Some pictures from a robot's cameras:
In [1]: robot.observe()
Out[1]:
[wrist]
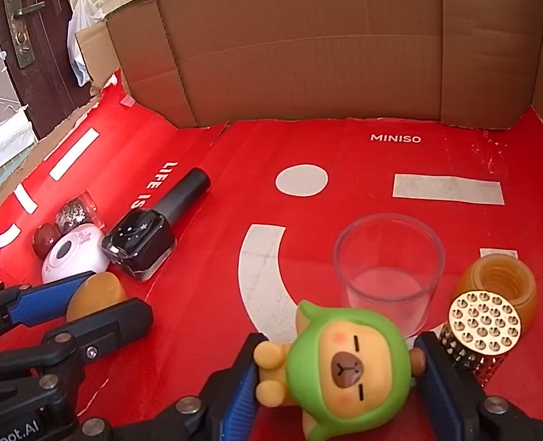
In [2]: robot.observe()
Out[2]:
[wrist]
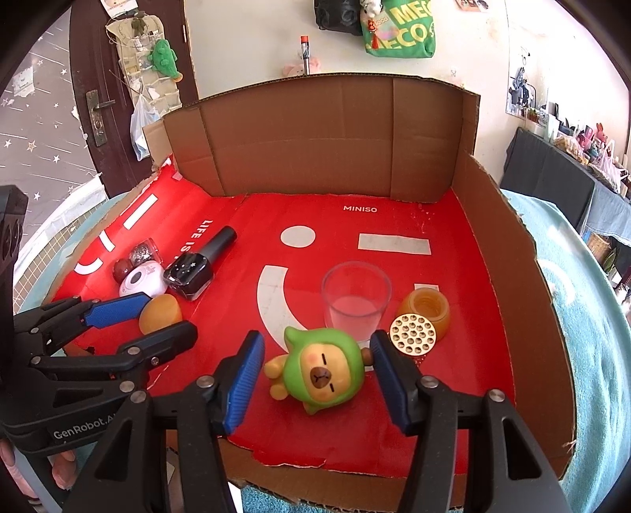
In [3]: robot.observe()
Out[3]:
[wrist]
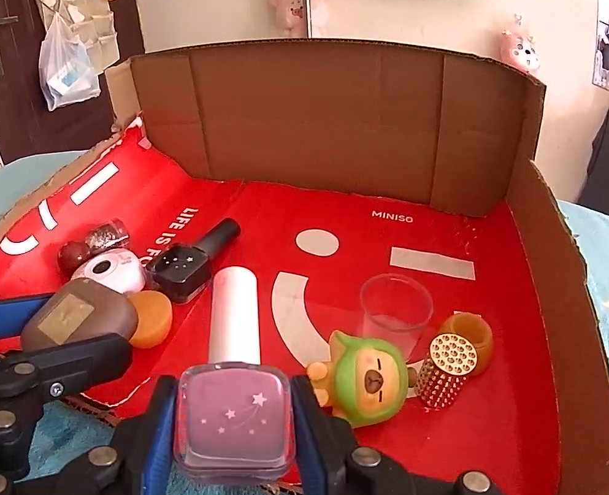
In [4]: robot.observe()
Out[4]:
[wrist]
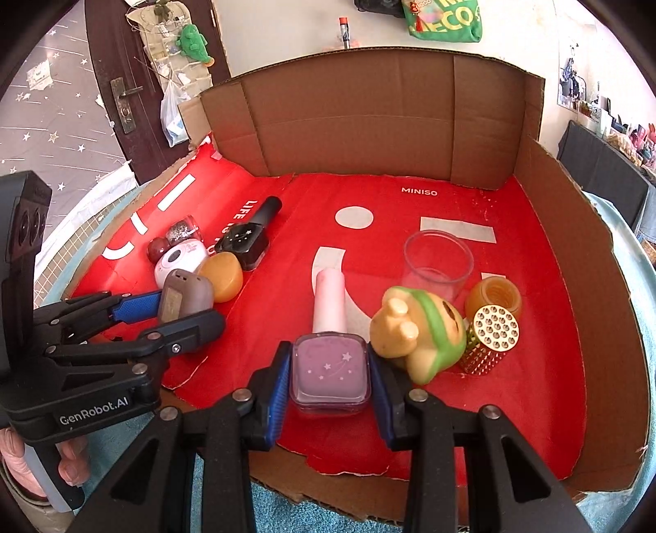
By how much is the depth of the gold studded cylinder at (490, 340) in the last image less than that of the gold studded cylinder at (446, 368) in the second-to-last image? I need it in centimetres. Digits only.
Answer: 6.7
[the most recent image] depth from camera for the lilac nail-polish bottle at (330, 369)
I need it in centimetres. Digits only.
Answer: 10.2
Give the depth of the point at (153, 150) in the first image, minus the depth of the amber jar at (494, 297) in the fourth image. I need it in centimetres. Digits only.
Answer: 17.3
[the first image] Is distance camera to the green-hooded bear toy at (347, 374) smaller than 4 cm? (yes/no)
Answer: No
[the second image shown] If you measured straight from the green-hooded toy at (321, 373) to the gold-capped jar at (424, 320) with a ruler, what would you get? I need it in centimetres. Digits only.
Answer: 6.2
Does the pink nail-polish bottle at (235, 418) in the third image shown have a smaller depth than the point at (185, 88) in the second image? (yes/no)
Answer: Yes
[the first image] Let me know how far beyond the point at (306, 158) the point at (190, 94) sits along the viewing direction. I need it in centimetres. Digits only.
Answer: 6.2
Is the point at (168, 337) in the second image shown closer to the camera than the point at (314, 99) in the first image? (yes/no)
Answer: Yes
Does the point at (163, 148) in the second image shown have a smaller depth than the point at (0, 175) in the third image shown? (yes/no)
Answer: Yes
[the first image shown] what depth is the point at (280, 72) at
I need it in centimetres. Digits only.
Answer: 24.5
